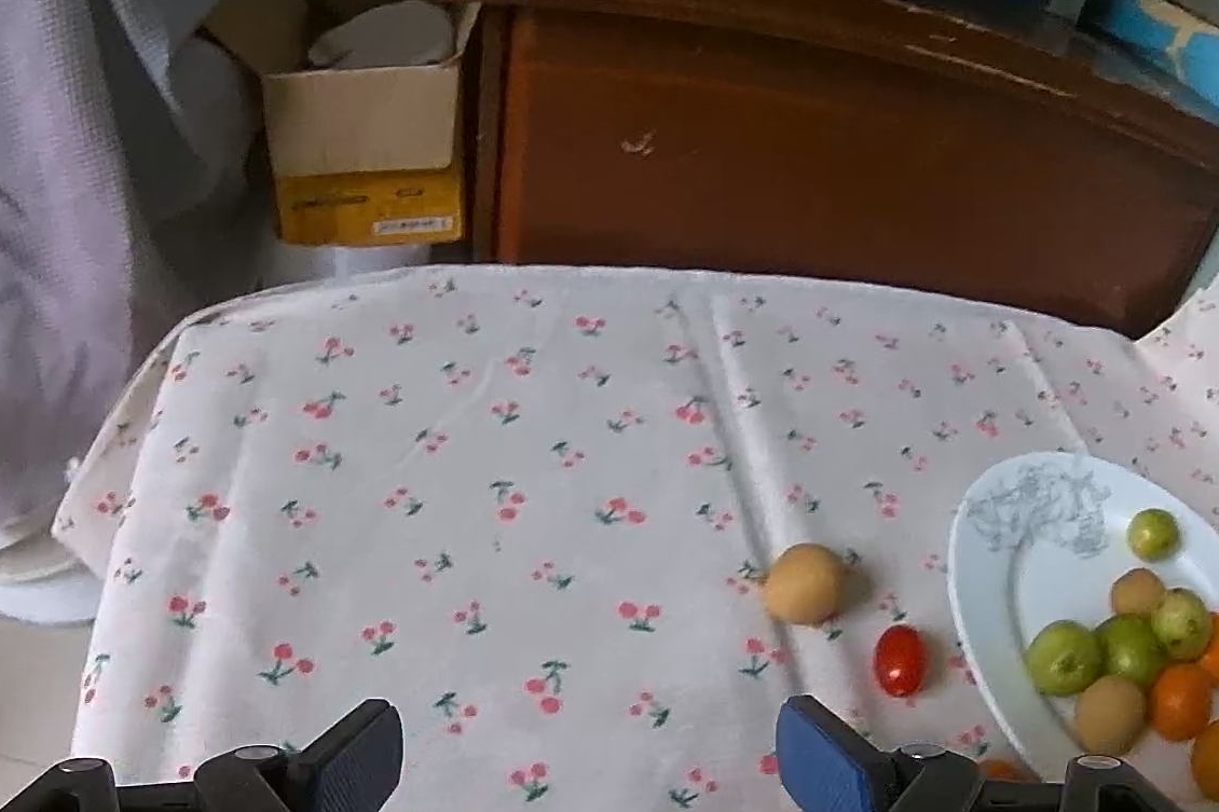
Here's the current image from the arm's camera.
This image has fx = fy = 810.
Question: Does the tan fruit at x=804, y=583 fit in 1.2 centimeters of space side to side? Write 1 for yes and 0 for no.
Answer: 0

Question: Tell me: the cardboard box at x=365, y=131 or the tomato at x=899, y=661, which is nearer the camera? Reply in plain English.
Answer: The nearer one is the tomato.

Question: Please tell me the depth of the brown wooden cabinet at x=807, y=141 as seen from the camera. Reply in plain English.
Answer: Maybe 34.6 centimeters.

